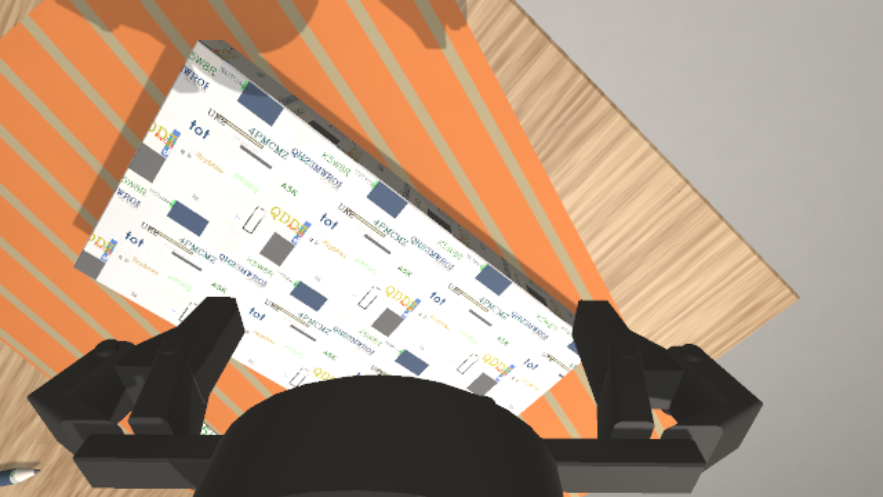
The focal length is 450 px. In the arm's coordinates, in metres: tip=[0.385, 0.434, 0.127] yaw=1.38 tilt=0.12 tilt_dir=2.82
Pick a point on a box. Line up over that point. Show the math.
Box: at (315, 247)
Where the gripper would land: (421, 190)
Offset right in the picture ~ -0.052 m
Offset up in the picture ~ -0.021 m
Picture right, in the arm's axes = (cos(yaw), sin(yaw)) = (cos(1.38), sin(1.38)) = (0.190, 0.982)
Picture up, in the arm's axes = (-sin(yaw), cos(yaw)) = (-0.982, 0.190)
Move = offset right * picture right + offset up * picture up = -0.052 * (0.190, 0.982) + (-0.021) * (-0.982, 0.190) = (0.011, -0.055) m
Target = tip + move = (0.385, 0.434) + (0.011, -0.055) = (0.396, 0.379) m
Length of the move = sqrt(0.011**2 + (-0.055)**2) = 0.056 m
Lined up before moving (within 0.02 m)? 0.056 >= 0.02, so no
